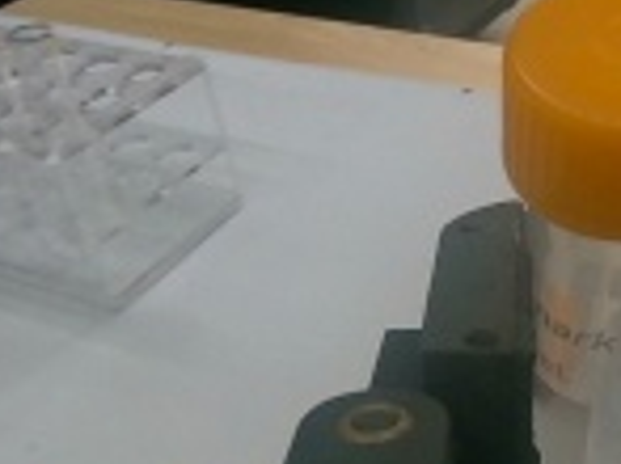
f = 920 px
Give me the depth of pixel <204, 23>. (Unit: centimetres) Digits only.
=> 68.1
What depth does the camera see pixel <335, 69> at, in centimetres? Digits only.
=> 54.3
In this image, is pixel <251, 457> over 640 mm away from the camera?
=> no
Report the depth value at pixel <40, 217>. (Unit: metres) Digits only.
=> 0.388
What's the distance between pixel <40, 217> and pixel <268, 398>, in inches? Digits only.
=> 4.7
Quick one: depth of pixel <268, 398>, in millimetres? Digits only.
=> 332
